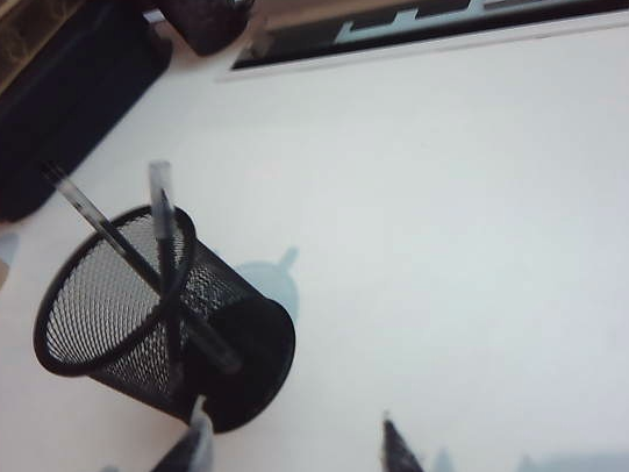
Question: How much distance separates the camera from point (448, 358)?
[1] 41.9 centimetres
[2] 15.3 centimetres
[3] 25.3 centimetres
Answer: [3]

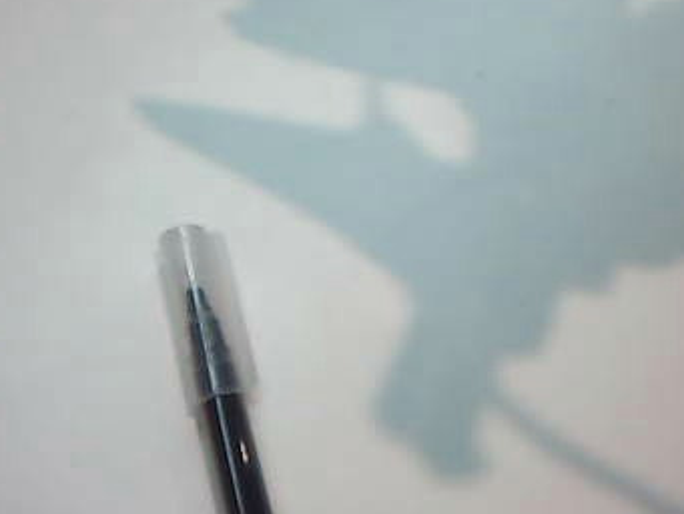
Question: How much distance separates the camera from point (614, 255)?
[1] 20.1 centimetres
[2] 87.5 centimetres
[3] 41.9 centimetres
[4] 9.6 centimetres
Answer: [1]

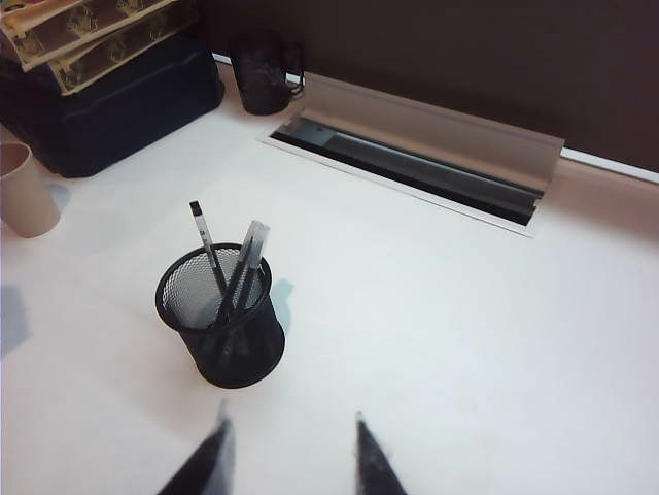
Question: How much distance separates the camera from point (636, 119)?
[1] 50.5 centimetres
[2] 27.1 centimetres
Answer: [1]

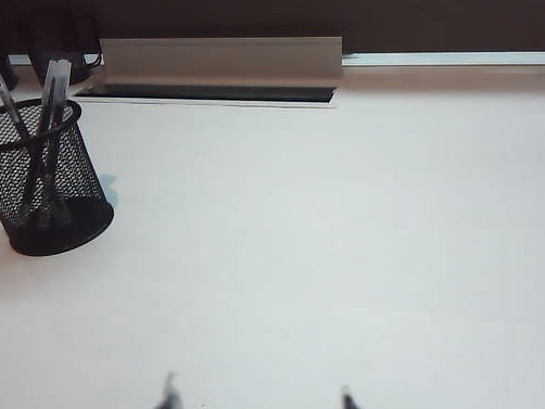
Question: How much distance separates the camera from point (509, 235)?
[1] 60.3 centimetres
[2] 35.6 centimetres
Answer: [2]

